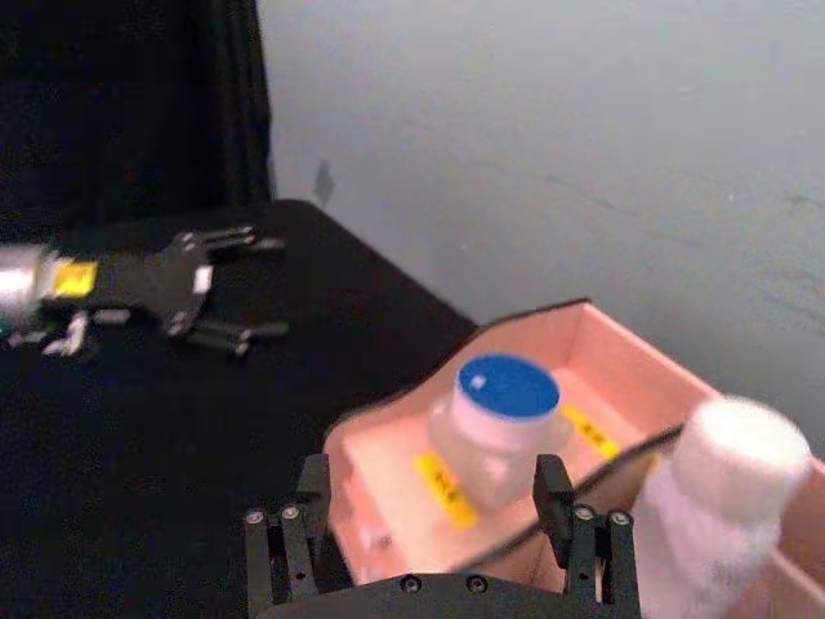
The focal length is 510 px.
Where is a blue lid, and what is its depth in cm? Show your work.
Location: (508, 386)
Edges: (459, 371), (558, 401)
Apparent size = sqrt((558 - 459)**2 + (401 - 371)**2) = 103 px
Actual size ~ 5.1 cm
Distance from the camera = focal length * actual size / apparent size = 510 * 5.1 / 103 = 25.3 cm
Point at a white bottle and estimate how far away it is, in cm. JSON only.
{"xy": [709, 508], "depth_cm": 16.7}
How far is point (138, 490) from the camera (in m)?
0.354
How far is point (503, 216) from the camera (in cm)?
48.9
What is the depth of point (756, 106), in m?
0.289
